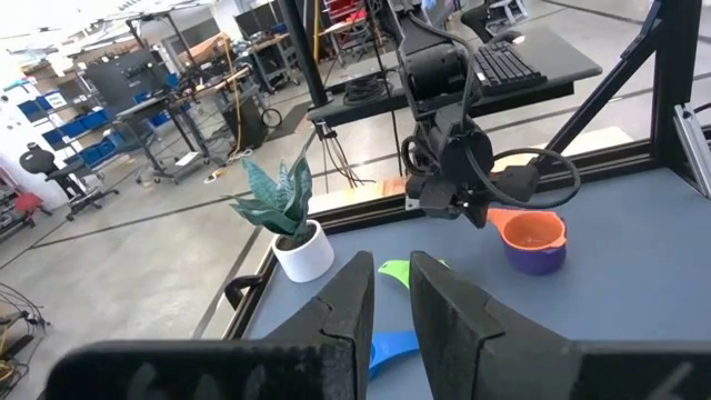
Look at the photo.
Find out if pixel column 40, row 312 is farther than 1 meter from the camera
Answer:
Yes
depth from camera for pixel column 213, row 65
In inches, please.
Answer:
Maybe 178 inches.
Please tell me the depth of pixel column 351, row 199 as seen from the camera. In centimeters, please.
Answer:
Roughly 85 centimeters.
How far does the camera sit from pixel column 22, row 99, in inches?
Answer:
About 167 inches from the camera.
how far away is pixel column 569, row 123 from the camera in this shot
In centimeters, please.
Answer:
The camera is 58 centimeters from pixel column 569, row 123.
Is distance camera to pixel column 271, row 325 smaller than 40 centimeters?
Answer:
No
